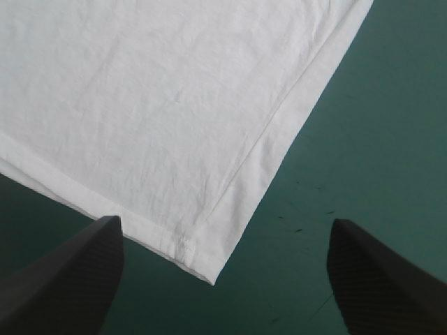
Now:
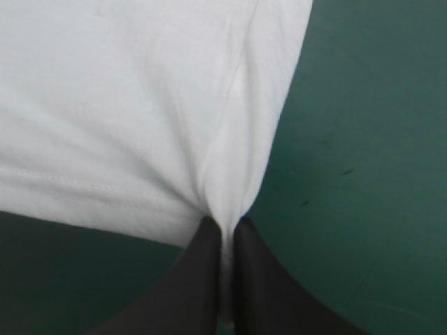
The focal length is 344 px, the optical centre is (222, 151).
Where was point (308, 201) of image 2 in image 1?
[304, 226]
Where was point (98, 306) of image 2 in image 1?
[132, 284]
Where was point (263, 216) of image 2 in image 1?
[271, 232]
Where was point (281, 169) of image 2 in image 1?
[289, 200]
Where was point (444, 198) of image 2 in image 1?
[394, 239]
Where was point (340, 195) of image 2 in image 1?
[326, 225]
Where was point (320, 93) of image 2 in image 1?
[322, 154]
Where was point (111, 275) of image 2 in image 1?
[148, 260]
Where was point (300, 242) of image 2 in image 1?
[294, 256]
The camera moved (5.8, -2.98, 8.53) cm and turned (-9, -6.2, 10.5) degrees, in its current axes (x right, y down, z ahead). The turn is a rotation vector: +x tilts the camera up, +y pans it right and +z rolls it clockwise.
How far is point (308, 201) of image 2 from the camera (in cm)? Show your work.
Match in image 1: (304, 226)
Lens distortion: small
Without the rotation = (304, 226) rotated by (9, 6.2, -10.5) degrees = (350, 153)
Parallax in y = 153 - 201 = -48 px
Pixels from centre = 153 - 151 = 2 px
Depth = (focal length · move down - pixels from centre · move ahead) / parallax = (344 · (-2.98) - 2 · 8.53) / (-48) = (-1025.12 - 17.06) / (-48) = -1042.18 / (-48) = 21.7 cm
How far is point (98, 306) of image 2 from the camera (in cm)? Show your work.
Match in image 1: (132, 284)
Lens distortion: small
Without the rotation = (132, 284) rotated by (9, 6.2, -10.5) degrees = (193, 233)
Parallax in x = 193 - 98 = 95 px
Pixels from centre = 193 - 222 = -29 px
Depth = (focal length · move right - pixels from centre · move ahead) / parallax = (344 · 5.8 - (-29) · 8.53) / 95 = (1995.2 - (-247.37)) / 95 = 2242.57 / 95 = 23.6 cm
